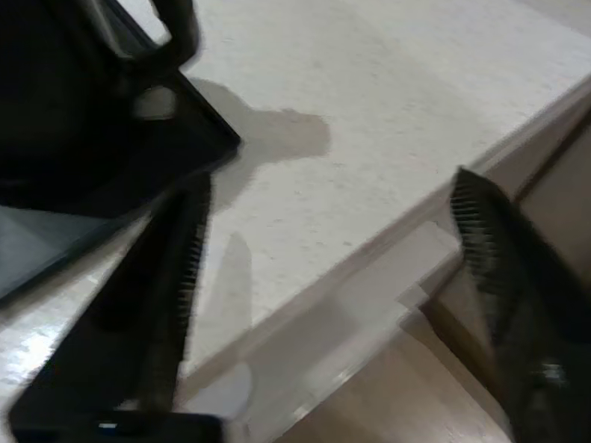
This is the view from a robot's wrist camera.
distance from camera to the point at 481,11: 40.0 cm.
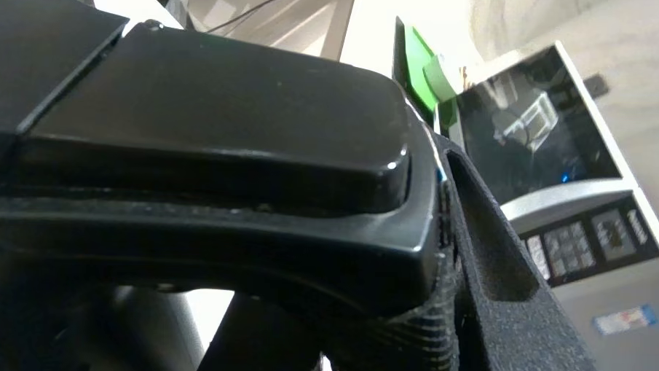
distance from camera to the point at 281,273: 6.1 cm.
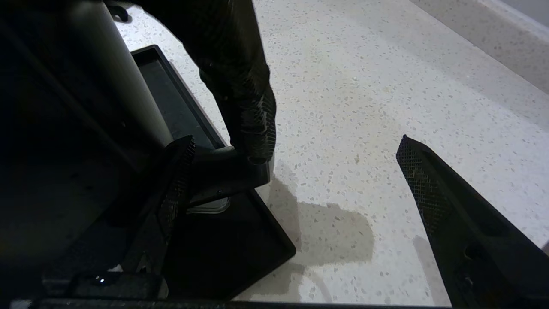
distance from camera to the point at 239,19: 7.0 cm.
